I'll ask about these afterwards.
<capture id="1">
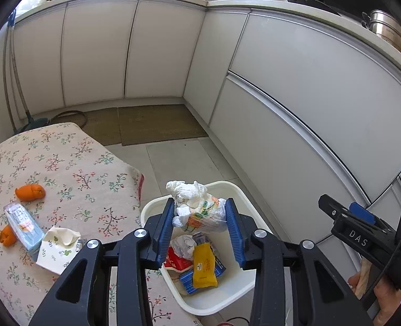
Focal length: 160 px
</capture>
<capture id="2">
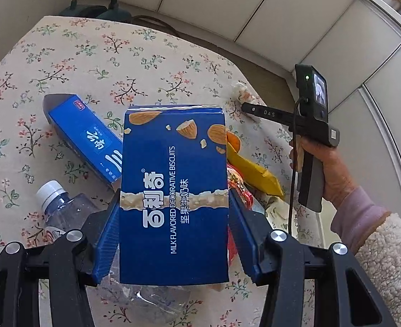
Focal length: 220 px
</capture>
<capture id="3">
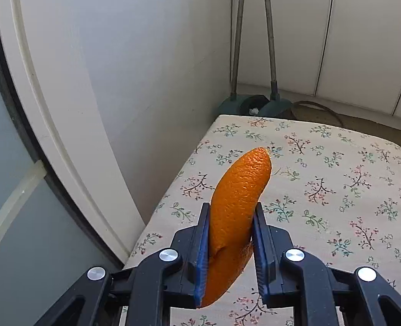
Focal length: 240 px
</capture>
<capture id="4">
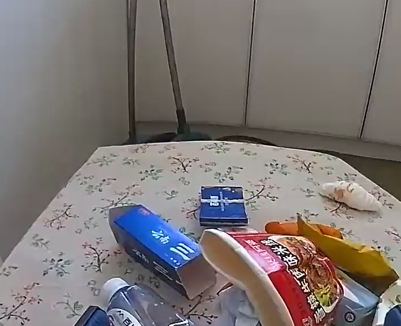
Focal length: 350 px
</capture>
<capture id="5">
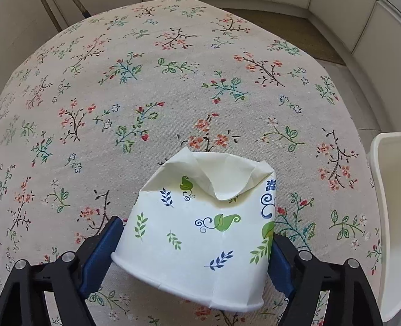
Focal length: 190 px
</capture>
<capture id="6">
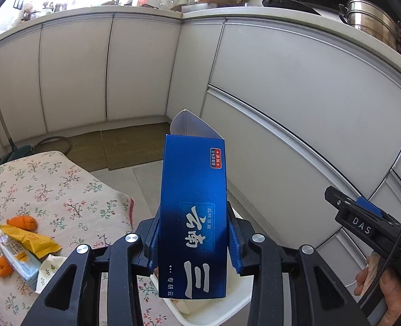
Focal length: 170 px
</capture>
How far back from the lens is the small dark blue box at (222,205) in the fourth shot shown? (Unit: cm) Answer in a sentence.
The distance from the camera to the small dark blue box at (222,205) in the fourth shot shown is 41.7 centimetres.
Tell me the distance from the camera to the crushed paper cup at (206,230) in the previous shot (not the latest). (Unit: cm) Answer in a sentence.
The photo places the crushed paper cup at (206,230) in the previous shot (not the latest) at a depth of 8.9 centimetres.
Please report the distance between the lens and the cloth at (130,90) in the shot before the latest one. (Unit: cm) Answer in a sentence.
The distance between the lens and the cloth at (130,90) in the shot before the latest one is 16.3 centimetres.
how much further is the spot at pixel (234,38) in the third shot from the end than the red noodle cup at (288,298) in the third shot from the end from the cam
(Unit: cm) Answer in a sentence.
Seen from the camera, the spot at pixel (234,38) in the third shot from the end lies further off than the red noodle cup at (288,298) in the third shot from the end by about 80.8 centimetres.
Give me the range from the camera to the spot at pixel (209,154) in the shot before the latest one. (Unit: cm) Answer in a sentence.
The spot at pixel (209,154) in the shot before the latest one is at a depth of 10.4 centimetres.
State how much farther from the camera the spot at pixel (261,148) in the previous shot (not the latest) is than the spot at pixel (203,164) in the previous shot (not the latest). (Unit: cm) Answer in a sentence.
The difference in camera distance, the spot at pixel (261,148) in the previous shot (not the latest) minus the spot at pixel (203,164) in the previous shot (not the latest), is 3.5 centimetres.
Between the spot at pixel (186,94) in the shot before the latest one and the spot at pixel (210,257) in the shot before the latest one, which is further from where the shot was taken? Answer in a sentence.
Of the spot at pixel (210,257) in the shot before the latest one and the spot at pixel (186,94) in the shot before the latest one, the one sitting further away is the spot at pixel (186,94) in the shot before the latest one.
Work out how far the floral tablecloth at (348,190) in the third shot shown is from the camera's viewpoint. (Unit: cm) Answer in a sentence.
The distance from the camera to the floral tablecloth at (348,190) in the third shot shown is 34.3 centimetres.
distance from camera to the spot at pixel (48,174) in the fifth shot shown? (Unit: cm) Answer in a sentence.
The spot at pixel (48,174) in the fifth shot shown sits 13.8 centimetres from the camera.
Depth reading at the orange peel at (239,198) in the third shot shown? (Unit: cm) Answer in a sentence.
The orange peel at (239,198) in the third shot shown sits 10.6 centimetres from the camera.
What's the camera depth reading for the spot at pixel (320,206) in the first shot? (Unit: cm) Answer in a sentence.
The photo places the spot at pixel (320,206) in the first shot at a depth of 14.8 centimetres.
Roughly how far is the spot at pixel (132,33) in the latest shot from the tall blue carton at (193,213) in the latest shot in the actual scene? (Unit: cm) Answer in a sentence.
The distance of the spot at pixel (132,33) in the latest shot from the tall blue carton at (193,213) in the latest shot is about 96.9 centimetres.
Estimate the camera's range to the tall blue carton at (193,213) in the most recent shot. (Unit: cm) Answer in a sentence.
In camera coordinates, the tall blue carton at (193,213) in the most recent shot has a depth of 9.3 centimetres.
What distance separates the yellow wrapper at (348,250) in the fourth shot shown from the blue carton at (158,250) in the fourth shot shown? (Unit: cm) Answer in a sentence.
The blue carton at (158,250) in the fourth shot shown lies at a distance from the yellow wrapper at (348,250) in the fourth shot shown of about 19.2 centimetres.
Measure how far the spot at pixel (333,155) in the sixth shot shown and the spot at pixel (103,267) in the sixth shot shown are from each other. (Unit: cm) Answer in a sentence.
The direct distance between the spot at pixel (333,155) in the sixth shot shown and the spot at pixel (103,267) in the sixth shot shown works out to 48.3 centimetres.
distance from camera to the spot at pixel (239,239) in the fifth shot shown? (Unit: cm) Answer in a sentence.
By my estimate, the spot at pixel (239,239) in the fifth shot shown is 8.4 centimetres from the camera.
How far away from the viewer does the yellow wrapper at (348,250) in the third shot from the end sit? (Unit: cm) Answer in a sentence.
The depth of the yellow wrapper at (348,250) in the third shot from the end is 32.5 centimetres.
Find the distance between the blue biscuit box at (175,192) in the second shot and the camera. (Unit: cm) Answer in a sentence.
Looking through the camera, the blue biscuit box at (175,192) in the second shot is about 10.4 centimetres away.
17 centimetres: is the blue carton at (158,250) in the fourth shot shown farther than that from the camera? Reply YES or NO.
YES.
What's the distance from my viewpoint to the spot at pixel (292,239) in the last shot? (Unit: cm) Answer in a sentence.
The spot at pixel (292,239) in the last shot appears at a camera distance of 47.1 centimetres.
